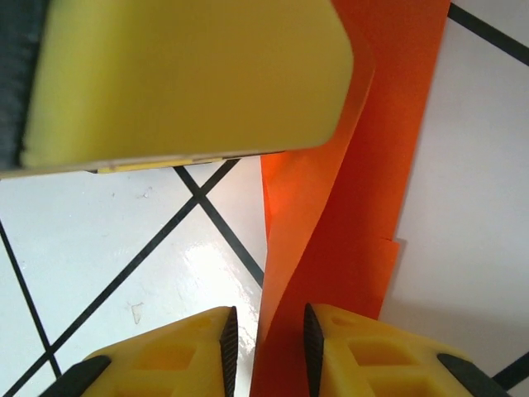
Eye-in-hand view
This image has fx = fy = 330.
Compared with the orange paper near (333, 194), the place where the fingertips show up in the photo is lower.
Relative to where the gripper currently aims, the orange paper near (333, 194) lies 2.0 cm right and 2.8 cm up.
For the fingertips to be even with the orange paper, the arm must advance 2.6 cm.
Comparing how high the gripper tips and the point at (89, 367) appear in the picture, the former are higher.
